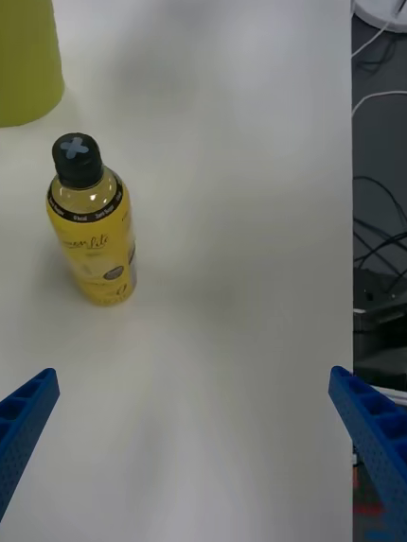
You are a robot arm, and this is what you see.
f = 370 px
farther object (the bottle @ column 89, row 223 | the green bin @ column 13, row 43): the green bin
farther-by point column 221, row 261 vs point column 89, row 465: 11.2 cm
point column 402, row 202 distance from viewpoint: 157.4 cm
